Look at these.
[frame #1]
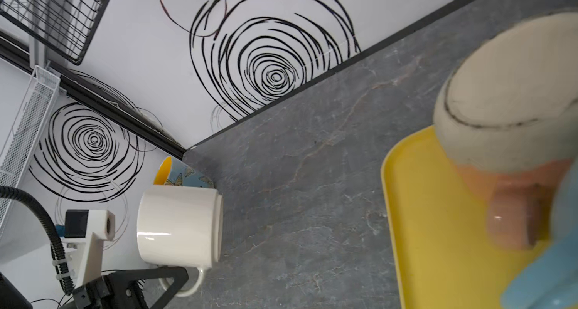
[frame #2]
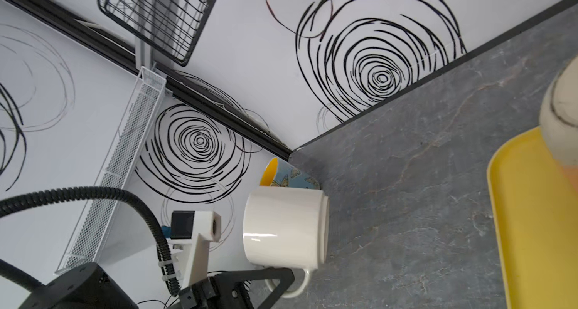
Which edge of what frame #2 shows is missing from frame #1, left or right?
Left.
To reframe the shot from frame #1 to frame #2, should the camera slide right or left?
Left.
